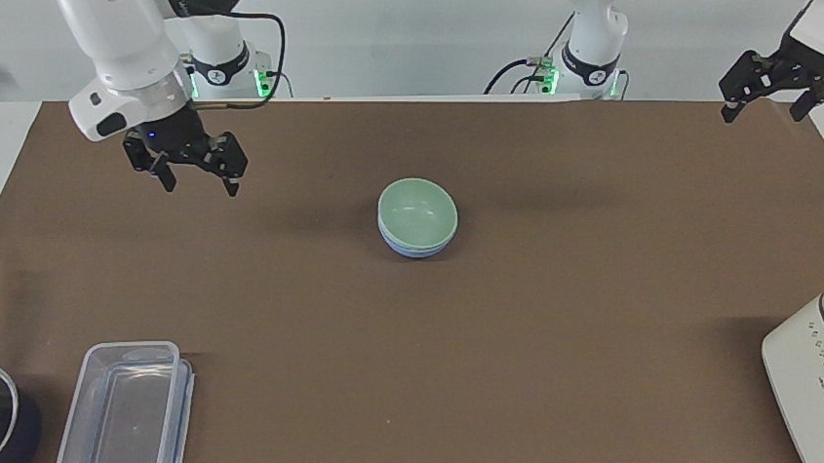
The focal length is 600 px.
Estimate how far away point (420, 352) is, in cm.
92.8
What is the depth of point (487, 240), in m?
1.053
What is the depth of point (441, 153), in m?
1.171
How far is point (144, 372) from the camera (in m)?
0.899
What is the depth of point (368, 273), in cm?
101.0
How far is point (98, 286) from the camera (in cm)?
98.7
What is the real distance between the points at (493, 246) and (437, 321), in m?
0.176
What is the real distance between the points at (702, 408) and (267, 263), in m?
0.717
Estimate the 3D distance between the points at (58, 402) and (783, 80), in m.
1.045
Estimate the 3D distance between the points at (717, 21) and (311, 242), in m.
1.549
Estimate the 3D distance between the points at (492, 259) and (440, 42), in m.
1.078
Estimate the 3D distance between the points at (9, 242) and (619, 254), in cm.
105.2
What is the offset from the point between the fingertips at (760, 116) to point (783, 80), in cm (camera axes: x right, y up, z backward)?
-2.0, 2.8, 8.0
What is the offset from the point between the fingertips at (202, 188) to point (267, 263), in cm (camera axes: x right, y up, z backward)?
4.7, -11.9, -18.8
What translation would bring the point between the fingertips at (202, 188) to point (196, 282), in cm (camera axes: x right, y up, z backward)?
-6.6, -14.8, -16.5
